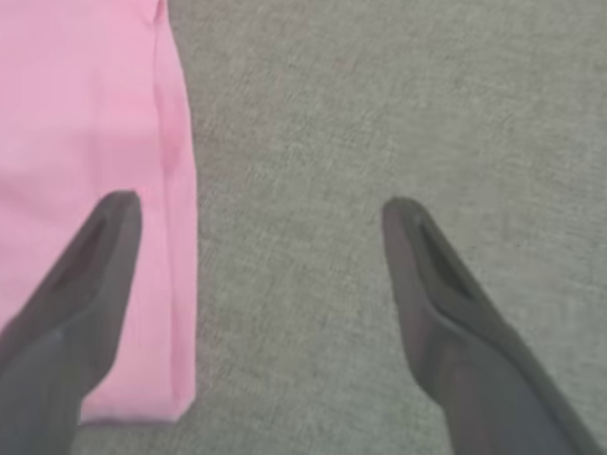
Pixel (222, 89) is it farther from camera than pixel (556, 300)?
yes
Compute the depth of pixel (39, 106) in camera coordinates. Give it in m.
0.165 metres
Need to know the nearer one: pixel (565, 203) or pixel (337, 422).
pixel (337, 422)
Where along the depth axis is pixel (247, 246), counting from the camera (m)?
0.174 metres
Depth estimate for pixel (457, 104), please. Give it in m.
0.199 metres
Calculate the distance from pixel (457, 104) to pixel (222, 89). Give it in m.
0.077 metres
